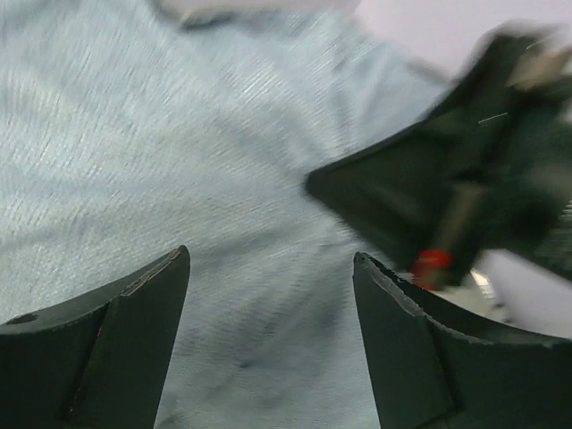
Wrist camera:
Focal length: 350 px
[INFO] depth order point x=340, y=166 vs point x=551, y=96 - farther: Point x=340, y=166.
[INFO] depth order point x=371, y=203 vs point x=571, y=320 - farther: Point x=571, y=320.
[INFO] depth order point x=379, y=198 vs point x=549, y=162 - farther: Point x=379, y=198.
[INFO] point x=534, y=124 depth value: 4.2in.
